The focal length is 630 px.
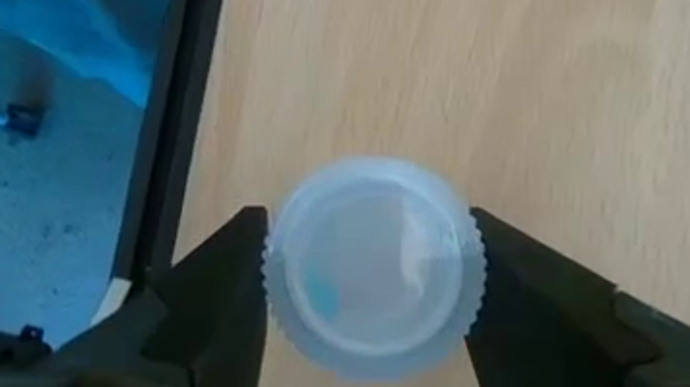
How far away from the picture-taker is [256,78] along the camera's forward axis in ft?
0.506

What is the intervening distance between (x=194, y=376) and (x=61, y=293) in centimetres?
108.6

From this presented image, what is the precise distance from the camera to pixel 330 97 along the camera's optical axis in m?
0.154

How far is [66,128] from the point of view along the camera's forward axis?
1.022 meters

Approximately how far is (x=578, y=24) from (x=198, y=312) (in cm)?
12.1

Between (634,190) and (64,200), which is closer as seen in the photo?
(634,190)

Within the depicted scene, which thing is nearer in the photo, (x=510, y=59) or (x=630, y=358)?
(x=630, y=358)

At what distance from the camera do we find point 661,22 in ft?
0.491

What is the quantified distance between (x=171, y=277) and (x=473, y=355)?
0.049 metres

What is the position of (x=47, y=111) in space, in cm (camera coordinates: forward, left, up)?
(102.4, 50.2, 13.8)

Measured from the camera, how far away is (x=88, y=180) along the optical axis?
102.2cm

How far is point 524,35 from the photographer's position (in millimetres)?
151

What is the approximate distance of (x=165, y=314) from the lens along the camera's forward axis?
0.226 feet

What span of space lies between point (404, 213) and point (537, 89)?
0.252 ft

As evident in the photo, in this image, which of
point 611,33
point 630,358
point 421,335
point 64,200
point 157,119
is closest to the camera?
point 630,358

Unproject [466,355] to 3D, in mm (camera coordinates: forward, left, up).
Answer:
(154, -28, -38)

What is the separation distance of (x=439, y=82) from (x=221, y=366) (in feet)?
0.327

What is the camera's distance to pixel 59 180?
3.368ft

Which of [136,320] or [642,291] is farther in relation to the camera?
[642,291]

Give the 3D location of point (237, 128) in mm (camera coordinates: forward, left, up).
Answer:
(155, 27, 16)

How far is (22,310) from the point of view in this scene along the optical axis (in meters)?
1.044

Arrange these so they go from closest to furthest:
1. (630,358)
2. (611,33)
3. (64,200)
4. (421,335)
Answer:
1. (630,358)
2. (421,335)
3. (611,33)
4. (64,200)

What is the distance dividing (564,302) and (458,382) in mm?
84
